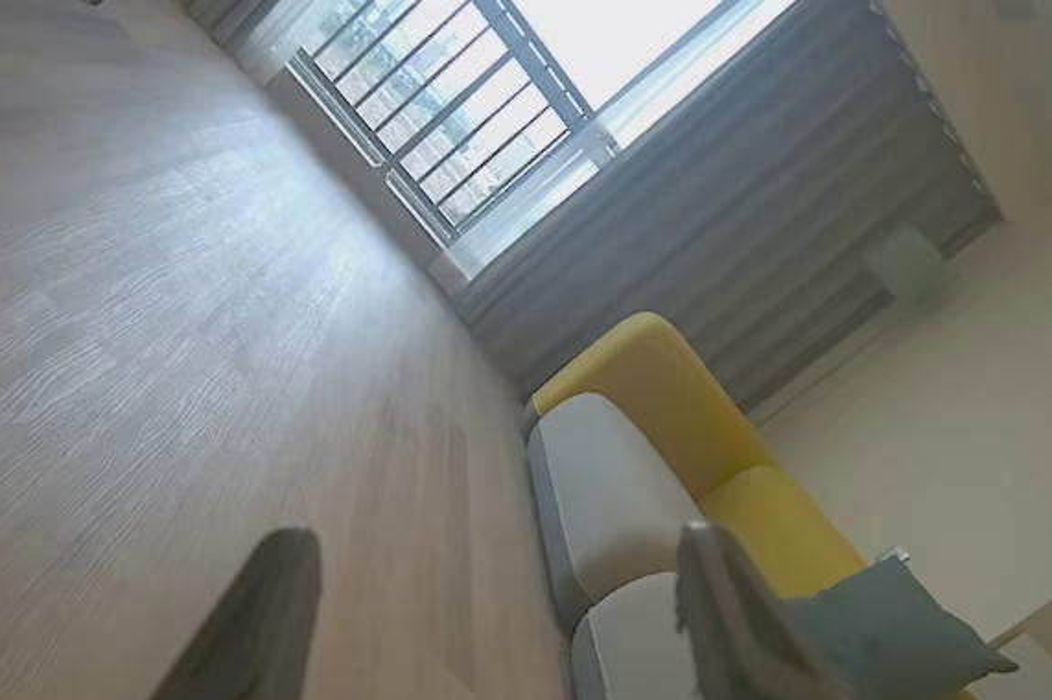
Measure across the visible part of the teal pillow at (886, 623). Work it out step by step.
Physical span: about 35.9 cm
Endpoints: (848, 579), (952, 699)
Apparent span = sqrt((952 - 848)^2 + (699 - 579)^2) = 159 px
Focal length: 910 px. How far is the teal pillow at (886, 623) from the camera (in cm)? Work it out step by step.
Depth = focal length * physical span / apparent span = 910 * 35.9 / 159 = 205.5 cm
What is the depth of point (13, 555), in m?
0.873
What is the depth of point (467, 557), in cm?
191.8
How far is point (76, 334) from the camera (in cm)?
122.4
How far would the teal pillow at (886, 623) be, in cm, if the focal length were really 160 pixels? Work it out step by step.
Depth = focal length * physical span / apparent span = 160 * 35.9 / 159 = 36.1 cm
